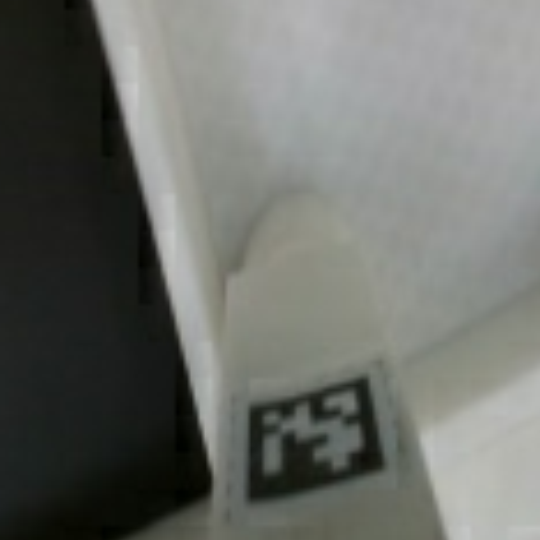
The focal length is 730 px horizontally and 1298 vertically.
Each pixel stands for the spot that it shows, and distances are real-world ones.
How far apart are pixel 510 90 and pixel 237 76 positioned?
0.068m

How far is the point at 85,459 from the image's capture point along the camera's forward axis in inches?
7.94

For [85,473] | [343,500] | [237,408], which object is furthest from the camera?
[85,473]

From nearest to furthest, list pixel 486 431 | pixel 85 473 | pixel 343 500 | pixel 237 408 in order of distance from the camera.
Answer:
pixel 343 500, pixel 237 408, pixel 486 431, pixel 85 473

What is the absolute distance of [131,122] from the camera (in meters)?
0.157

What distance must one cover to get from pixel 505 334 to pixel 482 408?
0.018m

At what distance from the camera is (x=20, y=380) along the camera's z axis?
0.650 feet

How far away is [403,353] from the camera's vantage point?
0.193 meters

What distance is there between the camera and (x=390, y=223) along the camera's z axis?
0.615 feet

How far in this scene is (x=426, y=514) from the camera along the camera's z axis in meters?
0.094

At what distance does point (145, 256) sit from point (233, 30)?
4.0 cm

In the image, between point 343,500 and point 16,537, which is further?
point 16,537

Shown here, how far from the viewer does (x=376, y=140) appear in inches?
7.24

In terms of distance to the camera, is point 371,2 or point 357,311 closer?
point 357,311

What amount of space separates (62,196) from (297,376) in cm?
8.7

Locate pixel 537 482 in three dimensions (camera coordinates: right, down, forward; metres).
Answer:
(0.066, 0.029, 0.174)

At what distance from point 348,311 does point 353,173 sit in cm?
5.0

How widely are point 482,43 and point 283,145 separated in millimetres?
51

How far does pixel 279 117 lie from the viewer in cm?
18.3

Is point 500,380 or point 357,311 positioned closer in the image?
point 357,311

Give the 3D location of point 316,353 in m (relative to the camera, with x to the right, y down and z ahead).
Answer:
(0.008, 0.008, 0.130)

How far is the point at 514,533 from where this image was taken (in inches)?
6.94

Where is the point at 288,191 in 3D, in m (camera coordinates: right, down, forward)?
(0.005, -0.011, 0.187)
